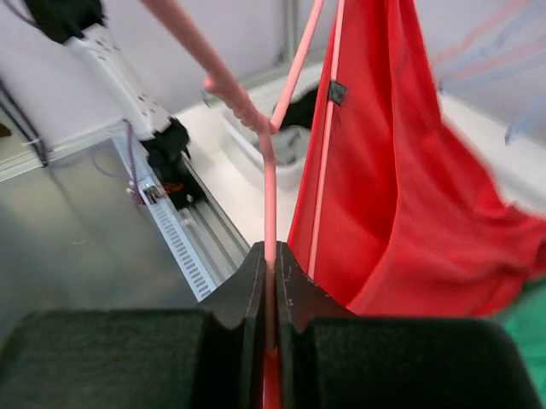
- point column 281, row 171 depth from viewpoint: 622mm
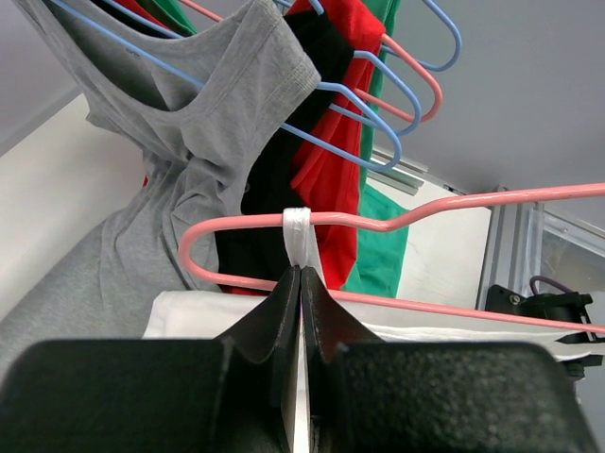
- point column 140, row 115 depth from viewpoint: 331mm
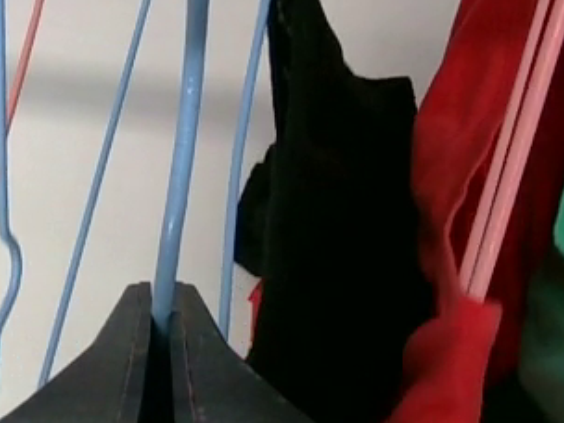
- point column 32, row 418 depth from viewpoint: 78mm
